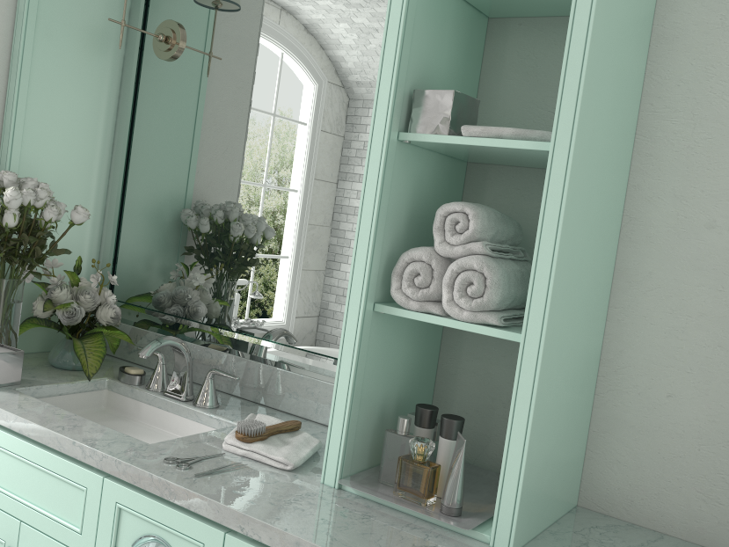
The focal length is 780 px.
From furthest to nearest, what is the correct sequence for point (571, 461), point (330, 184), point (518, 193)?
point (330, 184) > point (518, 193) > point (571, 461)

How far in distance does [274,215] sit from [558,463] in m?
1.22

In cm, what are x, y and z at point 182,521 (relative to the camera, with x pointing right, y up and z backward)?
(-41, -56, -176)

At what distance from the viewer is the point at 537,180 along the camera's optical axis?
2080mm

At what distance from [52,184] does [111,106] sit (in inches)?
15.1

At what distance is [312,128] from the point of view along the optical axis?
8.14 feet

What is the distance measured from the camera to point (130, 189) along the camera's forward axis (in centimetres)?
294

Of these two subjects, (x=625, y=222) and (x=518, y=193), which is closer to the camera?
(x=625, y=222)

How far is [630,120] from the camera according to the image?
6.21 ft

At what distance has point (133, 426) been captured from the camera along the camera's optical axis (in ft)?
8.19

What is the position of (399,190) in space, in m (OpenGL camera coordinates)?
(0.09, 0.20, -1.91)

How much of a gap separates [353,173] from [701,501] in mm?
1300

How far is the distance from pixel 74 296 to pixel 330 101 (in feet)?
3.58

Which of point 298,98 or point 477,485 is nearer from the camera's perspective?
point 477,485

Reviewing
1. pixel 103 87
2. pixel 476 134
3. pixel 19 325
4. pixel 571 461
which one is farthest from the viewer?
pixel 103 87

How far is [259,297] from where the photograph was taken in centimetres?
259

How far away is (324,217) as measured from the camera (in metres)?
2.45

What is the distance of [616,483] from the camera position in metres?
1.96

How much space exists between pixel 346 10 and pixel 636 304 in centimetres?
126

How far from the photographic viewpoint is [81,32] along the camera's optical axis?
2.79m

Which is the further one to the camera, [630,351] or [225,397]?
[225,397]

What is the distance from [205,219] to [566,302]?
4.79 ft

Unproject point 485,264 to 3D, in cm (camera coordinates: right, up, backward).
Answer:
(27, 2, -173)
